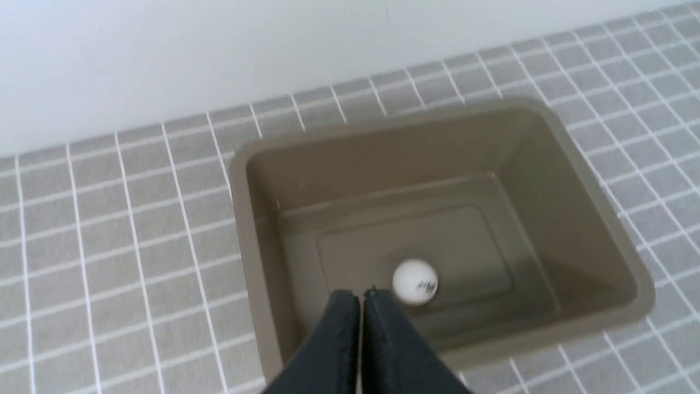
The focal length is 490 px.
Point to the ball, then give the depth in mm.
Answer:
(414,282), 450 mm

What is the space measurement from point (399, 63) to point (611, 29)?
35.1 centimetres

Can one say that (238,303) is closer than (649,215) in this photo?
Yes

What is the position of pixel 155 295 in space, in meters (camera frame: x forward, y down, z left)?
(0.434, 0.081, 0.173)

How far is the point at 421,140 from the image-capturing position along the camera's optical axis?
0.459 meters

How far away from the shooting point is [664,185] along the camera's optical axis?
58.9 centimetres

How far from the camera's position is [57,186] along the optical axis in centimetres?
47.6

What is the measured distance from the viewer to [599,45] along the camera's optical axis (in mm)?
701

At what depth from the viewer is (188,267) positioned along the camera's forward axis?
1.476 feet

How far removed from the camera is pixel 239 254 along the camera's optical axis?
0.462m

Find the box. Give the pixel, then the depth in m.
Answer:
(606, 218), 0.424 m

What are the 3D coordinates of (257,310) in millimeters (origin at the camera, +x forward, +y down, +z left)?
(346, 75, 66)

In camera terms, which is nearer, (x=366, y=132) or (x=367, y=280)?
(x=366, y=132)

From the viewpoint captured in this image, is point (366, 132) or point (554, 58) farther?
point (554, 58)

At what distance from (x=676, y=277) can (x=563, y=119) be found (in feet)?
0.728

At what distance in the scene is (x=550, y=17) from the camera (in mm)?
659

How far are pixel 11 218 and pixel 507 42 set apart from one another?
611mm

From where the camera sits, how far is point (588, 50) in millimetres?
694

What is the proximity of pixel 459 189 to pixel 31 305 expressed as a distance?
1.353 ft
